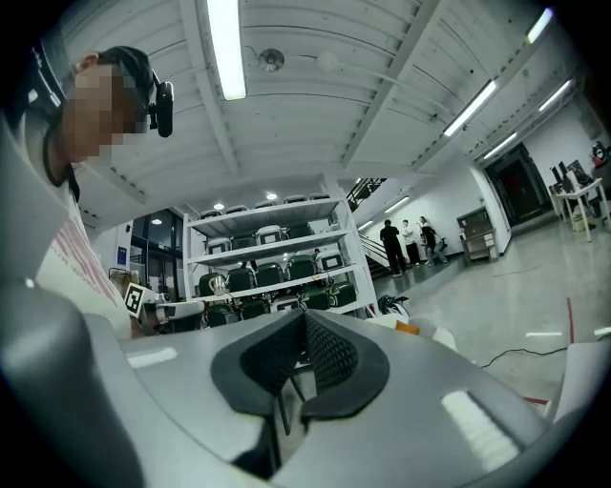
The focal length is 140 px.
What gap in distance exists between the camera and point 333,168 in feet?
8.15

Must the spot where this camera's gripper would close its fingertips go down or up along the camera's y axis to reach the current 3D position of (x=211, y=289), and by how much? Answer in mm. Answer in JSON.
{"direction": "down", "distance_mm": 489}

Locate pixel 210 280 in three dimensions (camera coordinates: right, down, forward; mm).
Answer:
(-994, 458, 1331)

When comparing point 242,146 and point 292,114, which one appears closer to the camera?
point 292,114

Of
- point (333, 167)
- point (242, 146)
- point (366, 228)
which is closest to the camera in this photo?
point (242, 146)

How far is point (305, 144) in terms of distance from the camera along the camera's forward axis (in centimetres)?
200.0

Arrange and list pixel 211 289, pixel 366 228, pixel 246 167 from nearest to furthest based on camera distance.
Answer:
pixel 211 289 < pixel 246 167 < pixel 366 228

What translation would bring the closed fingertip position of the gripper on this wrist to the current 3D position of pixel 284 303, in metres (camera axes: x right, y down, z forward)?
(-0.212, 0.657, 1.348)

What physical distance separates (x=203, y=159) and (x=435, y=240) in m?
5.92

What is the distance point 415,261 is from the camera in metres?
4.35

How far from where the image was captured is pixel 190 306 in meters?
0.22

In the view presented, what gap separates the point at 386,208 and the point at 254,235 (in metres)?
5.38

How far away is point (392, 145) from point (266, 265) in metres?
3.07

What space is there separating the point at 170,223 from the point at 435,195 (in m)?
10.12

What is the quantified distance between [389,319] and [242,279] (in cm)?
150.7

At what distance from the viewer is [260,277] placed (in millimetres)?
1504

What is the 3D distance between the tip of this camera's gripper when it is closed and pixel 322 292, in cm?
152.0

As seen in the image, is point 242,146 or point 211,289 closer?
point 211,289

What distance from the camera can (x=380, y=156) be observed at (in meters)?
2.54

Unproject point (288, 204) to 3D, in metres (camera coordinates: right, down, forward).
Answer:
(-0.179, -0.382, 1.618)

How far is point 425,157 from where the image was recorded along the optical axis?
250.2 cm

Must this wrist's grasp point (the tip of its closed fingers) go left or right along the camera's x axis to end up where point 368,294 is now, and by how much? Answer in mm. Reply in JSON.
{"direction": "right", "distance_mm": 937}

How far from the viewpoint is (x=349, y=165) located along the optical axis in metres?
2.45

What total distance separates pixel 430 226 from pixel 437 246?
78.9 cm

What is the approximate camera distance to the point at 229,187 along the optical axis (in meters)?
2.16

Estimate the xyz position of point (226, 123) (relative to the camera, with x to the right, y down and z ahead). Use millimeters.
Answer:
(-934, -1377, 1330)

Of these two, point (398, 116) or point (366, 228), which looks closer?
point (398, 116)
